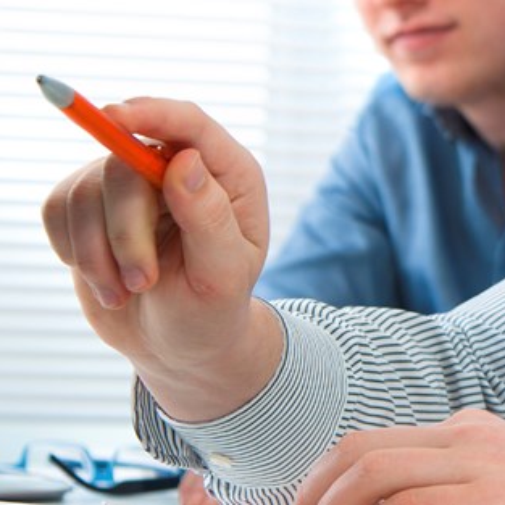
[request] From this vantage point, how far off is the shirt cuff at x=262, y=420 in inches? Answer in JSON.
[reply] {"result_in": 42.4}
[request] teleop here, will the shirt cuff at x=262, y=420 fit between the pads at 8 inches open? Answer in JSON.
[reply] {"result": true}
[request] What's the minimum gripper opening that fits around the orange pen at x=105, y=131 in inches? Answer in JSON.
[reply] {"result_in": 0.4}
[request] Estimate depth: the orange pen at x=105, y=131. Report lengths in inches. Answer in JSON.
[reply] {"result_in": 34.6}
